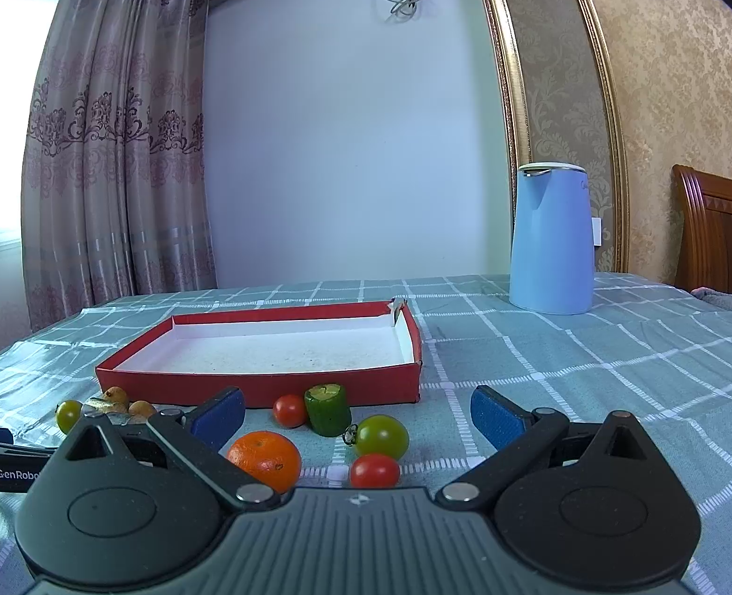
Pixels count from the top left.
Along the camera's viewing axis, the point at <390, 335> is 42.4 centimeters out.
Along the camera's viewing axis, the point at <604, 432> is 6.8 centimeters out.
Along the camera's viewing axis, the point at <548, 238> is 46.9 centimeters out.
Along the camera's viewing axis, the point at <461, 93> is 103.9 centimeters out.
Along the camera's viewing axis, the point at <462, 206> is 113.1 centimeters out.
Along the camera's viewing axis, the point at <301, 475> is 19.6 centimeters out.
